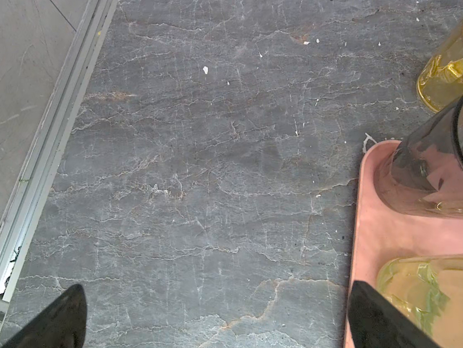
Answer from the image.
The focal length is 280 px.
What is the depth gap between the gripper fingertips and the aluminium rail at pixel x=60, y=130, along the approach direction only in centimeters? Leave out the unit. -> 26.3
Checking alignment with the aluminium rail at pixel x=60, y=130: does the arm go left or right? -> left
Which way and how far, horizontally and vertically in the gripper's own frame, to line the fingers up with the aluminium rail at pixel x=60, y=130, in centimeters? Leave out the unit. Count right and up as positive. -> (-19.5, -5.6)
